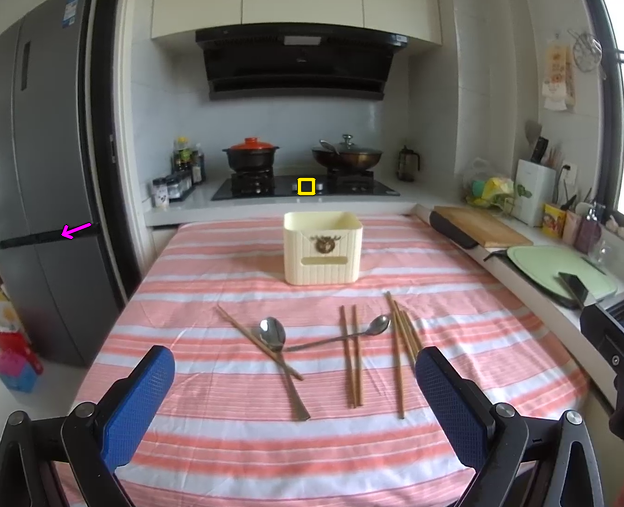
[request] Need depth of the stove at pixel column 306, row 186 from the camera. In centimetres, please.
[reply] 122 cm
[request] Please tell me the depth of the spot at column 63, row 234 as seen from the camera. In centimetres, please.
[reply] 83 cm
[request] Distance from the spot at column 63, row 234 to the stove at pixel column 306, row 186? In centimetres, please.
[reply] 106 cm
